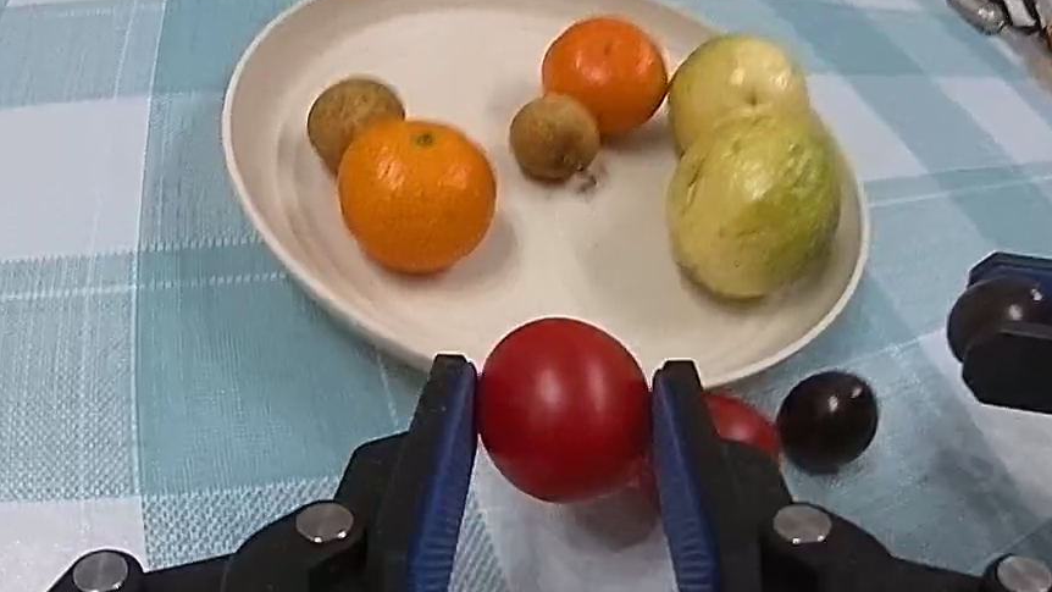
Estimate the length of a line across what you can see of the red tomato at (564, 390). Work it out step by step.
Real size ≈ 3.1 cm
Edges: (564, 317), (564, 503)
Size in the image = 503 - 317 = 186 px
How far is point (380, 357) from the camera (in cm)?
17.8
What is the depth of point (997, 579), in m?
0.065
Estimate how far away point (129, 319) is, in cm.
16.5
